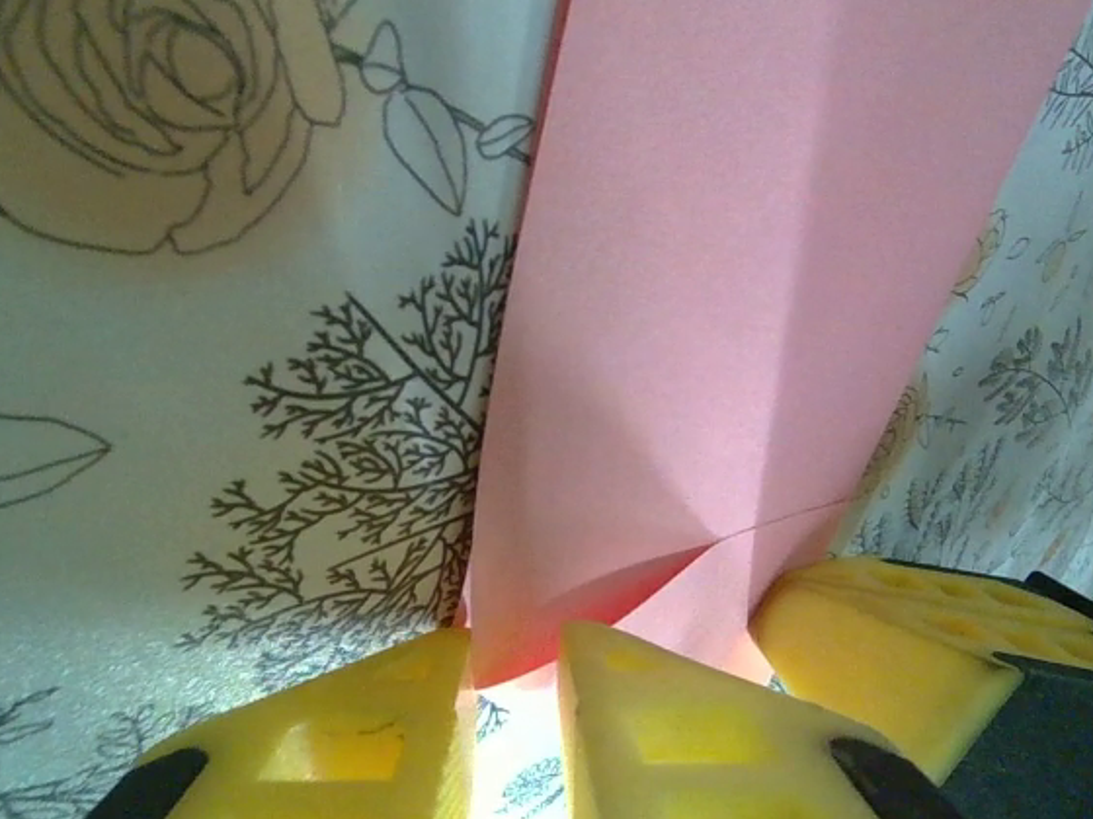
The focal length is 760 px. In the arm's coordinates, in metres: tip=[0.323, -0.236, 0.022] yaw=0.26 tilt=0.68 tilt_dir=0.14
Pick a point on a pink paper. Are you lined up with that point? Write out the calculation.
Pink paper: pixel (795, 100)
Spot straight below the gripper: (494, 637)
Gap right in the picture ≈ 0.042 m
Gap up in the picture ≈ 0.061 m
Picture right, in the arm's axes = (cos(yaw), sin(yaw)) = (cos(0.26), sin(0.26)) = (0.966, 0.257)
Picture up, in the arm's axes = (-sin(yaw), cos(yaw)) = (-0.257, 0.966)
Move = gap right × picture right + gap up × picture up = 0.042 × (0.966, 0.257) + 0.061 × (-0.257, 0.966) = (0.025, 0.070) m
New position = tip + move = (0.323, -0.236) + (0.025, 0.070) = (0.348, -0.166) m
Length of the move = √(0.025² + 0.070²) = 0.074 m
Lined up (within 0.02 m)? 0.074 ≥ 0.02, so no
